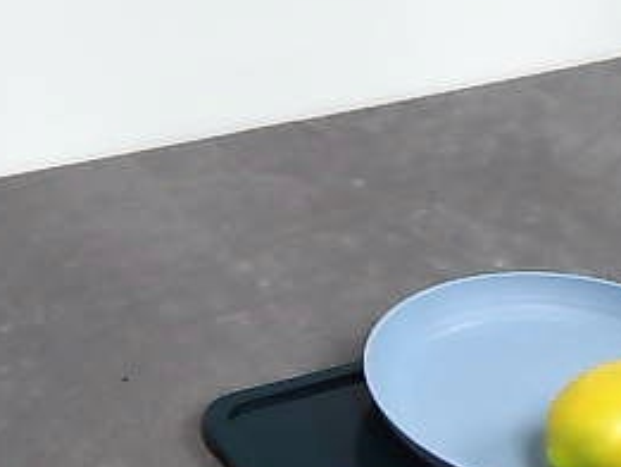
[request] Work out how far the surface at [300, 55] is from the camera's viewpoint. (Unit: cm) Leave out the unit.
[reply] 89.7
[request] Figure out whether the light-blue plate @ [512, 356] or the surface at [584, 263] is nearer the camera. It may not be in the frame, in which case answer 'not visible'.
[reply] light-blue plate @ [512, 356]
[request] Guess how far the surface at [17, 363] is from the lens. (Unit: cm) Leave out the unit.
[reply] 58.9
